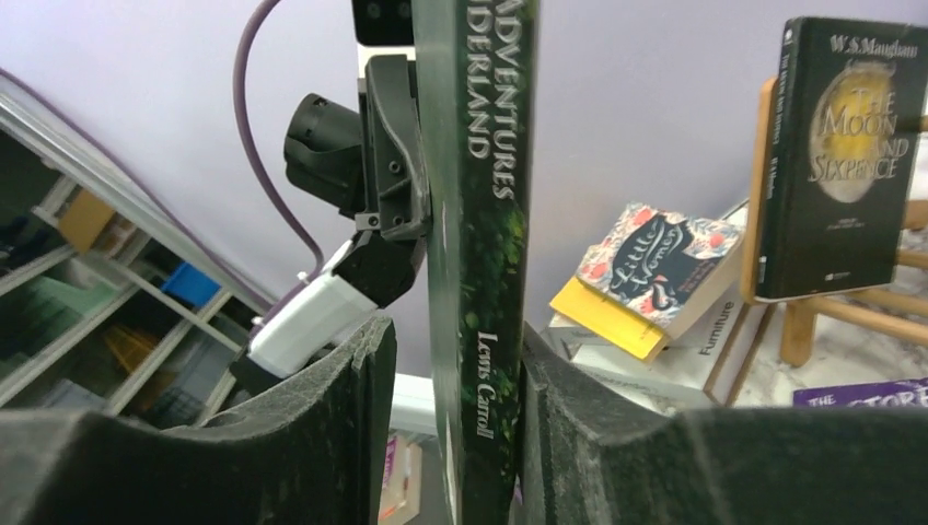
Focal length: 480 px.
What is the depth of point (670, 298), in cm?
49.2
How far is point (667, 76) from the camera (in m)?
0.66
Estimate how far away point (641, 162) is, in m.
0.71
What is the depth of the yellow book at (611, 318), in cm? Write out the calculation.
Real size ≈ 4.4 cm
Opposite edges: (600, 336), (619, 305)
Size in the image = √((619 - 600)² + (336 - 305)²) = 36 px
Depth = focal length × real size / size in the image = 480 × 4.4 / 36 = 58.7 cm
